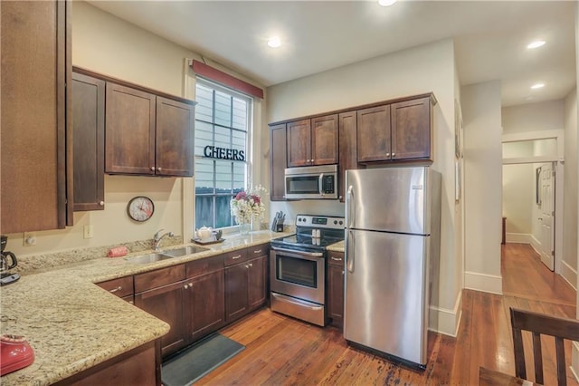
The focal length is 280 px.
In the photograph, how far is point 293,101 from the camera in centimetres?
409

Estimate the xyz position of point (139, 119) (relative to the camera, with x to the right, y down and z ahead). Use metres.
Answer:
(-1.35, -0.66, 2.49)

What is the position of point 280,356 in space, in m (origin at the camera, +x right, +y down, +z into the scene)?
(-0.08, 1.47, 2.49)

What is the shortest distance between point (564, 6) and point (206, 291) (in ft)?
13.6

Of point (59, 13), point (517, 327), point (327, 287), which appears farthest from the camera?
point (327, 287)

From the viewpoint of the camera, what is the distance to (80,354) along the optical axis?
0.95 metres

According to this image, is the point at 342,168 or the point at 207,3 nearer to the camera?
the point at 207,3

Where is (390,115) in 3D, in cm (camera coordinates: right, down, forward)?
(106, -81, 291)

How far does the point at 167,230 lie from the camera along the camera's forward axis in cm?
301

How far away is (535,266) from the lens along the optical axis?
5.31 m

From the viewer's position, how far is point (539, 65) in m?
3.57

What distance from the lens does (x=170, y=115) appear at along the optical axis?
8.93 ft

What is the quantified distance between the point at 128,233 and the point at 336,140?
2430 millimetres

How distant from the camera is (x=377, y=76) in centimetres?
337

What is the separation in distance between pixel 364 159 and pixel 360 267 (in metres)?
1.20

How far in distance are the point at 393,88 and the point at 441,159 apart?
39.2 inches

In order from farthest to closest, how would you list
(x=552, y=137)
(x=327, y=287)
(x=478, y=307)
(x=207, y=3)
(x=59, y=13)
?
(x=552, y=137), (x=478, y=307), (x=327, y=287), (x=207, y=3), (x=59, y=13)

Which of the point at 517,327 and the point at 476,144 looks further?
the point at 476,144

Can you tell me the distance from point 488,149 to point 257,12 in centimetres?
374

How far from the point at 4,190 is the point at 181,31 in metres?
2.72

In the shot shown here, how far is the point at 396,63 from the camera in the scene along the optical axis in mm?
3234

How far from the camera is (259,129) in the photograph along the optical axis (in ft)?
13.7
